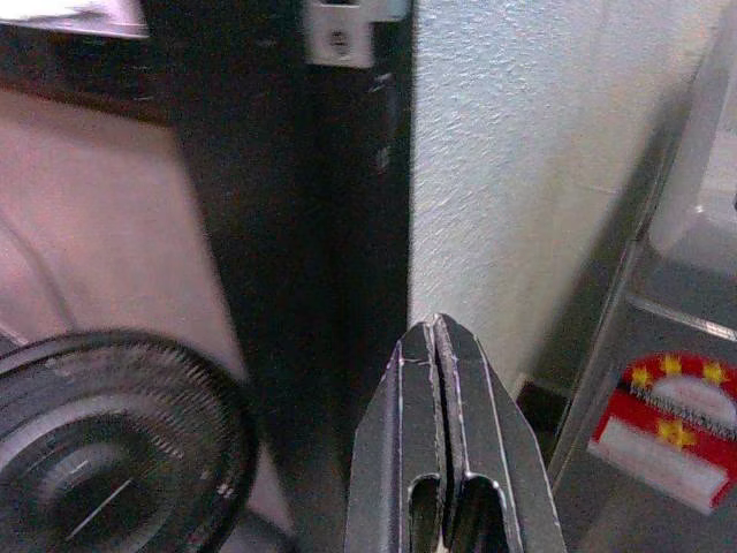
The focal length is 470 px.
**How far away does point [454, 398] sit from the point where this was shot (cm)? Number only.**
7.9

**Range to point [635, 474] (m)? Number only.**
0.311

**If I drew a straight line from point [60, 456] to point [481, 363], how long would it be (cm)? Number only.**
52.2

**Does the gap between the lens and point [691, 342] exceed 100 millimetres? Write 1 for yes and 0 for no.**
1

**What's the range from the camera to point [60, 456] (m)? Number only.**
0.459

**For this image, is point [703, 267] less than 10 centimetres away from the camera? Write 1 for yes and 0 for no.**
0

